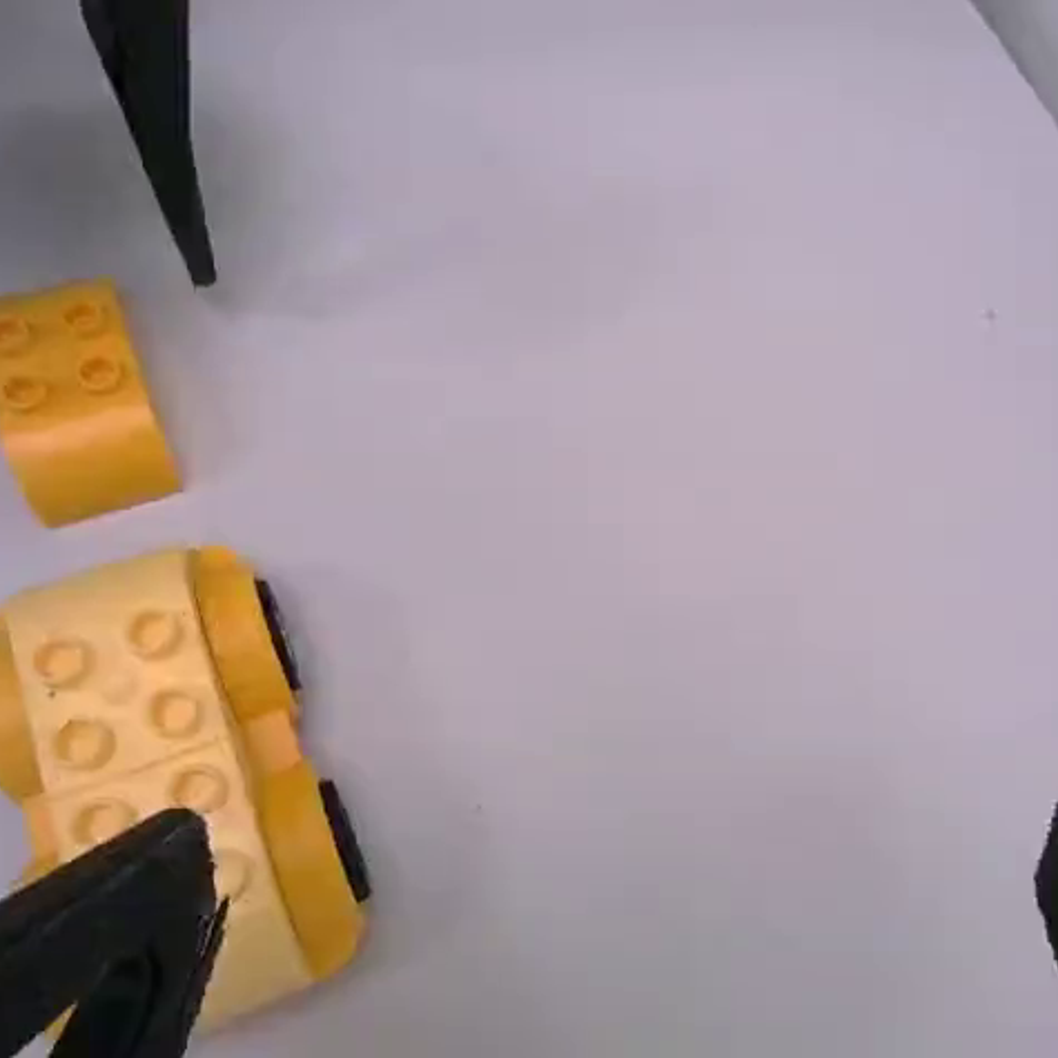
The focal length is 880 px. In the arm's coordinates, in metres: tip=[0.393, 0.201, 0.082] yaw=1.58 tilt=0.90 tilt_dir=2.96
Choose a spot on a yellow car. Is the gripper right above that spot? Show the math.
Yellow car: pixel (130, 684)
Where the gripper would land: (513, 893)
Gap right in the picture: about -0.079 m
Gap up in the picture: about 0.035 m
Picture right, in the arm's axes = (cos(yaw), sin(yaw)) = (cos(1.58), sin(1.58)) = (-0.009, 1.000)
Picture up, in the arm's axes = (-sin(yaw), cos(yaw)) = (-1.000, -0.009)
Move = gap right * picture right + gap up * picture up = -0.079 * (-0.009, 1.000) + 0.035 * (-1.000, -0.009) = (-0.034, -0.079) m
New position = tip + move = (0.393, 0.201) + (-0.034, -0.079) = (0.359, 0.122) m
Distance to move = sqrt((-0.034)^2 + (-0.079)^2) = 0.086 m
Lined up (within 0.02 m)? 0.086 >= 0.02, so no
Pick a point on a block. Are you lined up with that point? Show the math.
Block: pixel (76, 424)
Where the gripper would land: (513, 893)
Gap right in the picture: about -0.108 m
Gap up in the picture: about 0.099 m
Picture right, in the arm's axes = (cos(yaw), sin(yaw)) = (cos(1.58), sin(1.58)) = (-0.009, 1.000)
Picture up, in the arm's axes = (-sin(yaw), cos(yaw)) = (-1.000, -0.009)
Move = gap right * picture right + gap up * picture up = -0.108 * (-0.009, 1.000) + 0.099 * (-1.000, -0.009) = (-0.098, -0.109) m
New position = tip + move = (0.393, 0.201) + (-0.098, -0.109) = (0.295, 0.092) m
Distance to move = sqrt((-0.098)^2 + (-0.109)^2) = 0.147 m
Lined up (within 0.02 m)? 0.147 >= 0.02, so no
